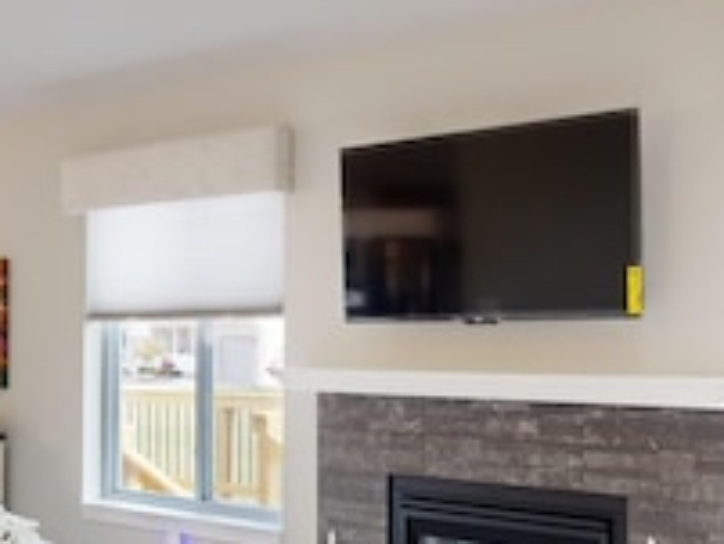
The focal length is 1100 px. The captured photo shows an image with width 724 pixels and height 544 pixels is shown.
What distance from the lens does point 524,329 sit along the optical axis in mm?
3777

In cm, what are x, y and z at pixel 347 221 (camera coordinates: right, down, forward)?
(-6, -18, 405)

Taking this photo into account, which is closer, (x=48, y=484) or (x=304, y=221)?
(x=304, y=221)

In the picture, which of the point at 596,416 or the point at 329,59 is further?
the point at 329,59

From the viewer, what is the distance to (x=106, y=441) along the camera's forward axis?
16.5ft

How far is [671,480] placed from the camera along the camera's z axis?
341cm

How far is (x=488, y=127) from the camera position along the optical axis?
3.80 meters

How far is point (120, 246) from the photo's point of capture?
4877 millimetres

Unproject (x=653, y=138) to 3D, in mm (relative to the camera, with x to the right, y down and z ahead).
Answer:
(900, -409, 3513)

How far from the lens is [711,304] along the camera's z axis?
3391 millimetres

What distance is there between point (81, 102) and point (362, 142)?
1570 mm

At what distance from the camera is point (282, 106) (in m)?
4.36

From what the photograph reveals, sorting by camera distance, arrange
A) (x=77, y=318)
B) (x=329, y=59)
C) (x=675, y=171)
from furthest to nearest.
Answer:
(x=77, y=318)
(x=329, y=59)
(x=675, y=171)

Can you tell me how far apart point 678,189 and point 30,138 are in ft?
10.2

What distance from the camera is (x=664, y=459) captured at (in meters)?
3.42

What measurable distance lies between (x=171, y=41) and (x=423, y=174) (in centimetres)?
118

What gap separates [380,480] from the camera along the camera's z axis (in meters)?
4.01

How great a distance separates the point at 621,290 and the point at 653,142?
1.58 ft

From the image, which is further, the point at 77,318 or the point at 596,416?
the point at 77,318

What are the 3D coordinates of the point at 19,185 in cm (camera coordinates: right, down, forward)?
(-166, -41, 526)

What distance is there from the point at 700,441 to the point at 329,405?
1.40 metres

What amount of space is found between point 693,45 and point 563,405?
1.19m

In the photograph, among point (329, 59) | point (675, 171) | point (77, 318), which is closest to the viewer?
point (675, 171)
